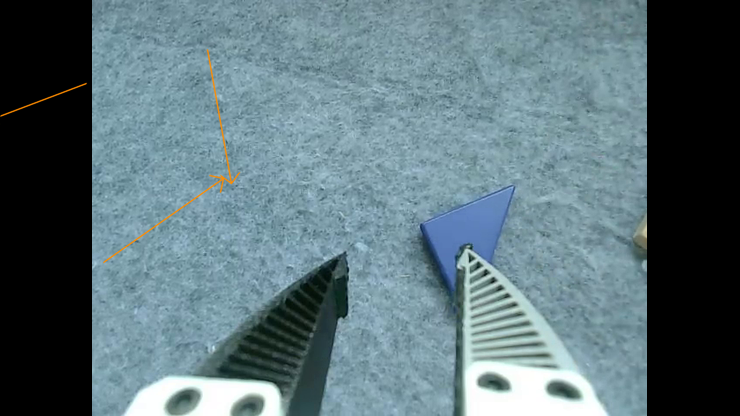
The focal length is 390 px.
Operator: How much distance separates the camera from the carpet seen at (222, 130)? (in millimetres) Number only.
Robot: 212
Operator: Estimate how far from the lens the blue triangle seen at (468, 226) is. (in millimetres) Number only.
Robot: 173
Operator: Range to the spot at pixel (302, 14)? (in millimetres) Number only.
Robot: 234
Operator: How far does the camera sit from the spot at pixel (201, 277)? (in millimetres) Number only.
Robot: 187
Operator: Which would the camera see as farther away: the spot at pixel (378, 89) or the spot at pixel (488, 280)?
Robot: spot at pixel (378, 89)
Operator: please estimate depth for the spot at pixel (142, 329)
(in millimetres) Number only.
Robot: 181
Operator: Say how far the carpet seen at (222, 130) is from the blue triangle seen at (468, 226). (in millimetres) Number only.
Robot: 139
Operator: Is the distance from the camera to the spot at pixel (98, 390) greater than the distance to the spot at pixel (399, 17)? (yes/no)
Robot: no
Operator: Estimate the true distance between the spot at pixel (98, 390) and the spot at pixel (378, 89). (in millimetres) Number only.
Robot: 197
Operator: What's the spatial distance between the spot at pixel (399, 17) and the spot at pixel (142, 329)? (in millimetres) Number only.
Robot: 211
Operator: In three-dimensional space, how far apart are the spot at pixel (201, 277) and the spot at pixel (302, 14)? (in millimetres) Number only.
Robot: 160
